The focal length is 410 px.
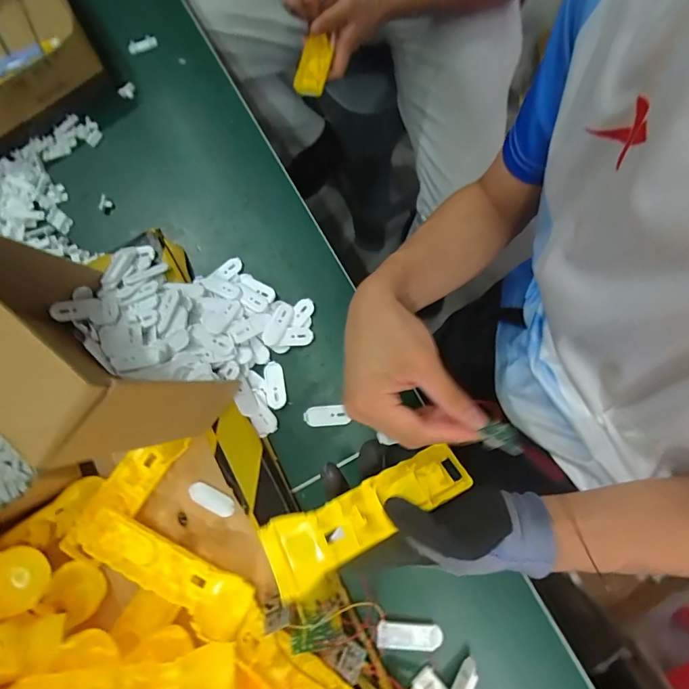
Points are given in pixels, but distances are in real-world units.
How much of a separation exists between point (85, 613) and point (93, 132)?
1.759 ft

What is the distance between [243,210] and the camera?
476mm

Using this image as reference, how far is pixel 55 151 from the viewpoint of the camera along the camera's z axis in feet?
1.688

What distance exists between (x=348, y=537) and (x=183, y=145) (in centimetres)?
46.8

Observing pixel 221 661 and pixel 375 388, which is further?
pixel 221 661

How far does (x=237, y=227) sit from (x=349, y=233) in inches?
34.86

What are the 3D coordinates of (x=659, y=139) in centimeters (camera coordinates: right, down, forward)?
(17.6, -11.4, 22.6)

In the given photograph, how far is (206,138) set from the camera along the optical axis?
1.582 feet

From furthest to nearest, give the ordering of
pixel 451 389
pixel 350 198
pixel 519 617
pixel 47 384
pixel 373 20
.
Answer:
pixel 350 198 > pixel 373 20 > pixel 519 617 > pixel 451 389 > pixel 47 384

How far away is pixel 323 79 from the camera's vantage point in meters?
0.612

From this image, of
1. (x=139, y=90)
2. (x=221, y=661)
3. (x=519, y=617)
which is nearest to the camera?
(x=221, y=661)

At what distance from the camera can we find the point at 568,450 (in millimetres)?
432

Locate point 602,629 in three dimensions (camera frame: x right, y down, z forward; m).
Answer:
(0.329, 0.363, 0.516)

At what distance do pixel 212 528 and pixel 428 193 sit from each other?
622 mm

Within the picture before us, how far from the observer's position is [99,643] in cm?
34.8

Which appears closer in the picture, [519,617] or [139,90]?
[519,617]

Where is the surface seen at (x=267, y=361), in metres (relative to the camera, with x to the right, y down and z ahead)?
(-0.083, 0.019, 0.436)

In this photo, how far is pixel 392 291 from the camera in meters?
0.314

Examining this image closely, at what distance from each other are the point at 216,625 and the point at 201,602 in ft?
0.076

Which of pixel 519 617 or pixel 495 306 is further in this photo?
pixel 495 306

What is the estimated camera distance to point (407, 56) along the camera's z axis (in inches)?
28.22

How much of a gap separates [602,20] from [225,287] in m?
0.373

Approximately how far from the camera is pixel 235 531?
0.394 metres
